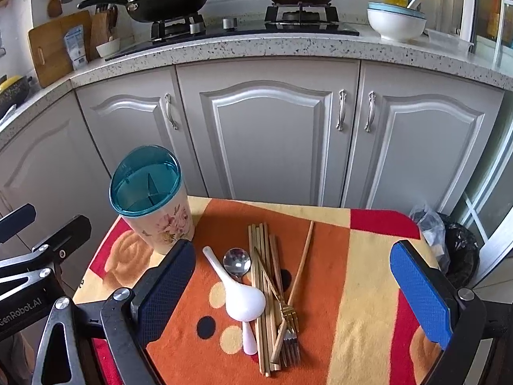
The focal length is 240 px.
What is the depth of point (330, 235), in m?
0.381
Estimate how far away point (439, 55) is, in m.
0.410
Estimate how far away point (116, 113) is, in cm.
60.1
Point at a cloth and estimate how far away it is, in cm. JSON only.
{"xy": [366, 351], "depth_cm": 23.5}
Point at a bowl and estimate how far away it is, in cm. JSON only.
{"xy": [397, 24], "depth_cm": 41.7}
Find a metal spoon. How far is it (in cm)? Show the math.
Pixel: (237, 262)
Edge pixels: (226, 251), (247, 272)
Apparent size = √((247 - 226)² + (272 - 251)²) = 30 px
Real size ≈ 4.2 cm
Distance = focal length · real size / apparent size = 240 · 4.2 / 30 = 33.6 cm
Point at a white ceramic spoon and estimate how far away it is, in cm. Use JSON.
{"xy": [244, 299], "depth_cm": 28.3}
